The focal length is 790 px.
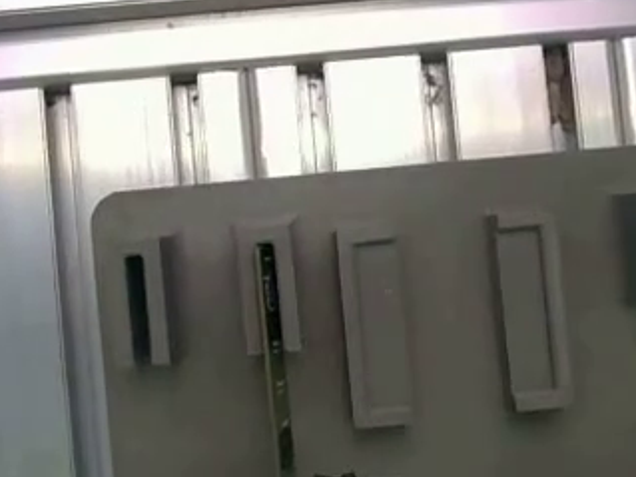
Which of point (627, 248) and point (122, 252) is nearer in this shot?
point (122, 252)

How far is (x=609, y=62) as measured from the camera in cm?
25.4

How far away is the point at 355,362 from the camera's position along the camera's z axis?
0.761 feet

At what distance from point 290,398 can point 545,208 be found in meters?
0.097

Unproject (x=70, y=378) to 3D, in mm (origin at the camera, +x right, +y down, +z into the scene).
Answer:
(-77, 43, 246)

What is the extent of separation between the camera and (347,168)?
248mm

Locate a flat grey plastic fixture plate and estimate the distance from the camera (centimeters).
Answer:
(569,474), 24.5 centimeters

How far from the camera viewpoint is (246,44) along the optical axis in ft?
0.816

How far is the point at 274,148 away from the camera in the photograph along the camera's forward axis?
249 millimetres

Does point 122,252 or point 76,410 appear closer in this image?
point 122,252

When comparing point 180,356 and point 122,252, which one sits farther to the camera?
point 180,356

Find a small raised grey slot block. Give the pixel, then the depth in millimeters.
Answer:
(290, 304), 220 millimeters

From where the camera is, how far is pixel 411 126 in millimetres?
250

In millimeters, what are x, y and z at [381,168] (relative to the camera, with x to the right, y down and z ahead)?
(20, -22, 243)

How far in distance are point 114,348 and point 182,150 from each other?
64mm

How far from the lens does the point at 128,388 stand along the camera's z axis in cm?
23.9

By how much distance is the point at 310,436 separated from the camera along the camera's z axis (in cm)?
24.2

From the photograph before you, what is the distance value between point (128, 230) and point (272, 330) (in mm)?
56

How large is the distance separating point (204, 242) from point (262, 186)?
0.96 inches
